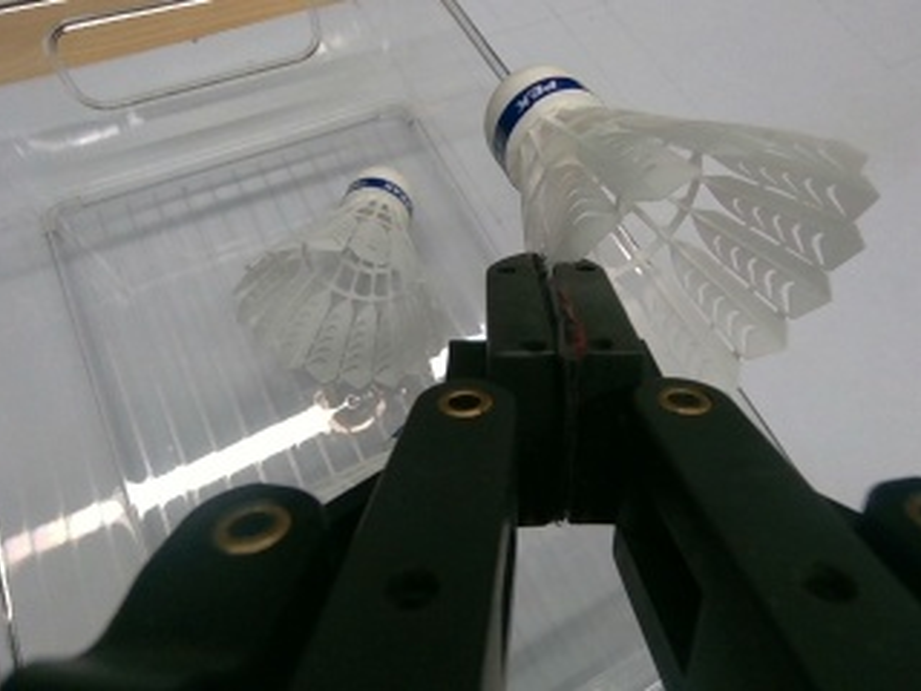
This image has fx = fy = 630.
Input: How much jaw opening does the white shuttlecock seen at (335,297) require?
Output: 6.0 cm, roughly.
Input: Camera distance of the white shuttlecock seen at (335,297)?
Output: Roughly 22.4 cm.
